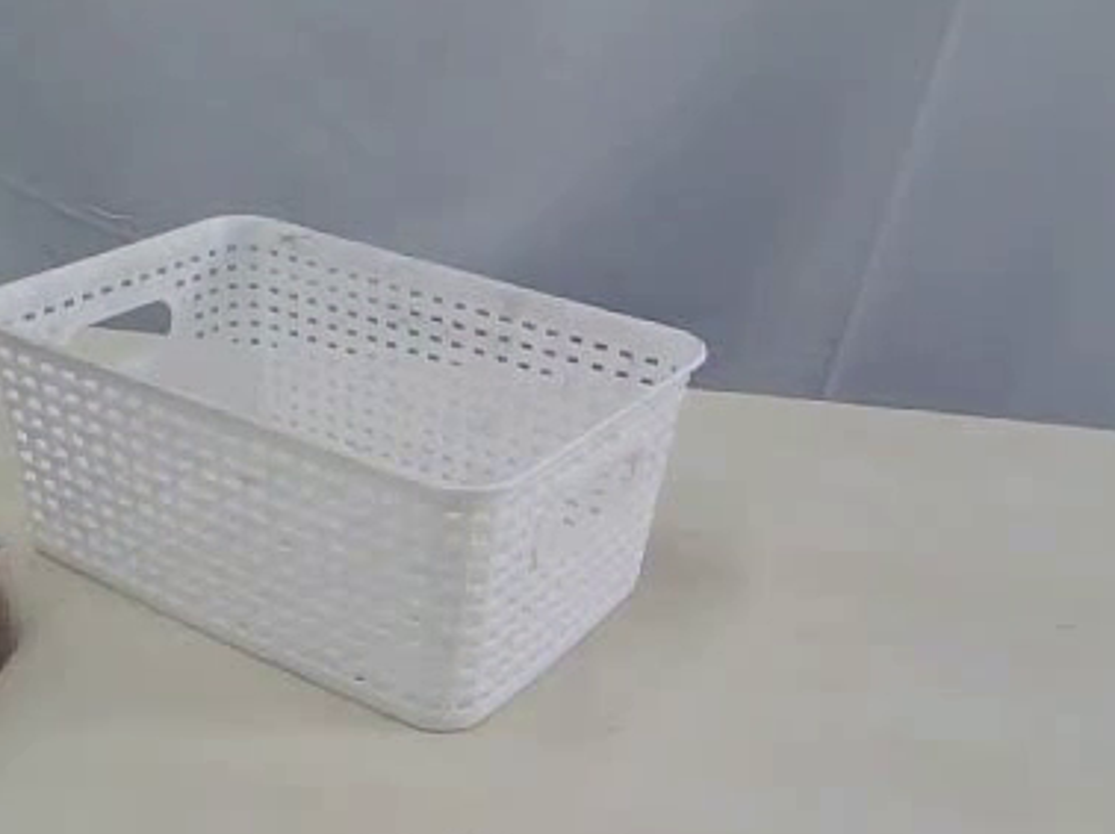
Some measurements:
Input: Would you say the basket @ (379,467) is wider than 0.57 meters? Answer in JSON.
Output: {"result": false}
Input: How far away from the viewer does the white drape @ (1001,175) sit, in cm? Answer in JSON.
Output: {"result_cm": 94.1}
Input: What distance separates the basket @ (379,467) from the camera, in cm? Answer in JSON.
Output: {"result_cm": 40.1}
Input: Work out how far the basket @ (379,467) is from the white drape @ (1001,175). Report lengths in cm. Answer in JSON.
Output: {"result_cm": 70.8}
